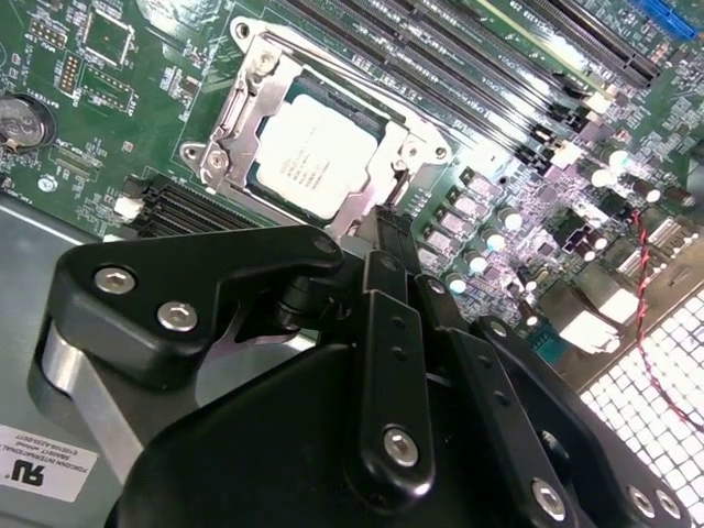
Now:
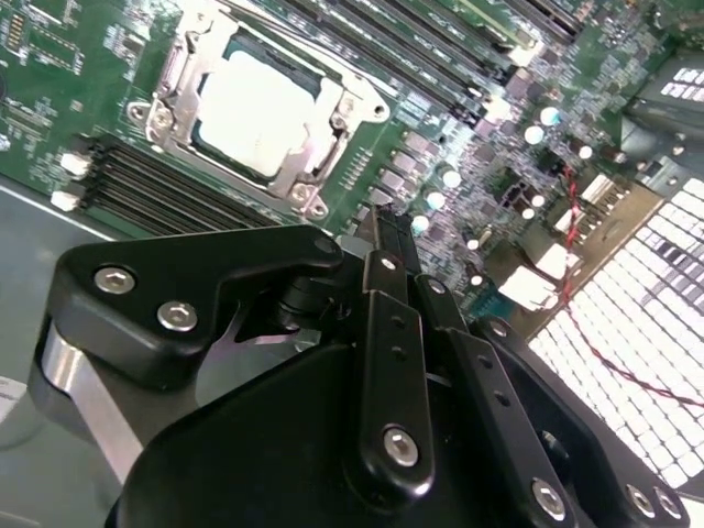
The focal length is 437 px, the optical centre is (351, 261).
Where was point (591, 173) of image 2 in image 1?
[653, 214]
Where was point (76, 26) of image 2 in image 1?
[132, 68]
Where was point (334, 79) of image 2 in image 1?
[398, 122]
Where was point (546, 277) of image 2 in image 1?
[607, 321]
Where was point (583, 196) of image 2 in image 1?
[649, 239]
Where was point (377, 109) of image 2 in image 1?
[439, 150]
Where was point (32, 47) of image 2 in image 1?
[85, 89]
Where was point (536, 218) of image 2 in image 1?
[595, 258]
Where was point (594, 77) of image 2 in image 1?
[664, 119]
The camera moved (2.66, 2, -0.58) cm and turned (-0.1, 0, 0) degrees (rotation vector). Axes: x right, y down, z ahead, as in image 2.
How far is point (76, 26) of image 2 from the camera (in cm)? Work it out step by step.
Match in image 1: (132, 68)
Lens distortion: small
With the camera's turn undone = (132, 68) rotated by (0.1, 0, 0) degrees = (132, 67)
Disparity in x = 132 - 76 = 56 px
Pixels from centre = 132 - 351 = -219 px
Depth = (focal length * move right - pixels from centre * move ahead) / disparity = (437 * 2.66 - (-219) * (-0.58)) / 56 = (1162.42 - 127.02) / 56 = 1035.4 / 56 = 18.5 cm
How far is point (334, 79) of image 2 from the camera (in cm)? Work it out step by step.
Match in image 1: (398, 122)
Lens distortion: small
With the camera's turn undone = (398, 122) rotated by (0.1, 0, 0) degrees = (398, 121)
Disparity in x = 398 - 334 = 64 px
Pixels from centre = 398 - 351 = 47 px
Depth = (focal length * move right - pixels from centre * move ahead) / disparity = (437 * 2.66 - 47 * (-0.58)) / 64 = (1162.42 - (-27.26)) / 64 = 1189.68 / 64 = 18.6 cm
